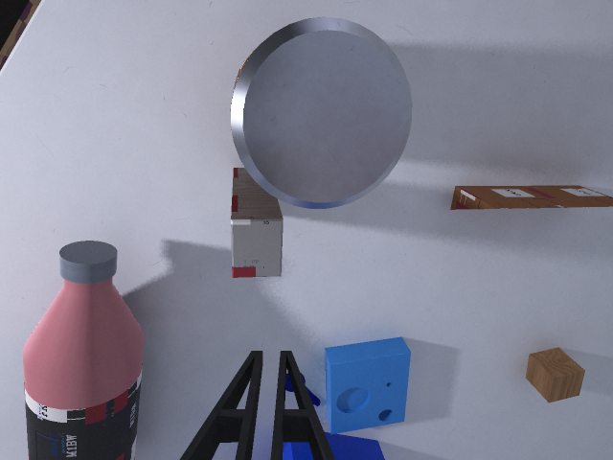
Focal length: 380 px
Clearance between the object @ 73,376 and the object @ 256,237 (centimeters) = 7.2
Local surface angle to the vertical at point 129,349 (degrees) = 21
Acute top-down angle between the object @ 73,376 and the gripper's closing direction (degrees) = 78
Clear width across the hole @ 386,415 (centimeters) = 1.5
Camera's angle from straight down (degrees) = 25
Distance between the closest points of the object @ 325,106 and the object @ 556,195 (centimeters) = 11.1
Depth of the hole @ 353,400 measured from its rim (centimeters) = 0.4
